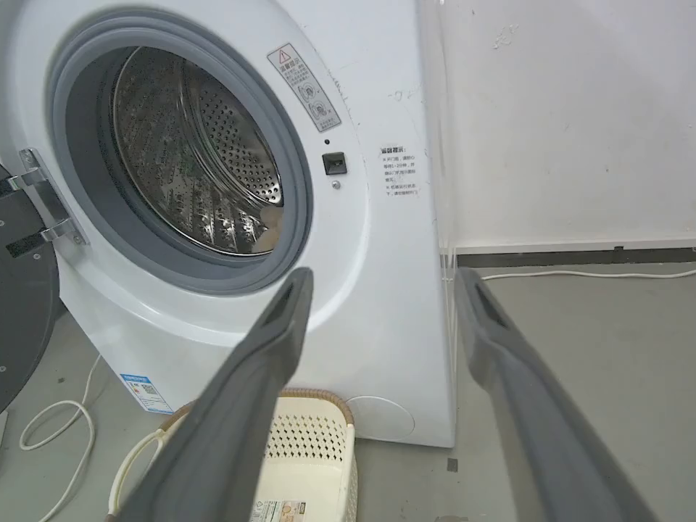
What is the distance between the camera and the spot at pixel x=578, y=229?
The spot at pixel x=578, y=229 sits about 814 millimeters away.

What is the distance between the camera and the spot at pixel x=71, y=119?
The spot at pixel x=71, y=119 sits about 430 millimeters away.

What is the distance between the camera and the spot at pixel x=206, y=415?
The spot at pixel x=206, y=415 sits about 64 millimeters away.

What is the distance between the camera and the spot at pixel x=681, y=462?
The spot at pixel x=681, y=462 sits about 460 millimeters away.

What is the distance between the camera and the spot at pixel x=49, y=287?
The spot at pixel x=49, y=287 sits about 494 millimeters away.

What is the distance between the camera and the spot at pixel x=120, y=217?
The spot at pixel x=120, y=217 sits about 512 millimeters away.

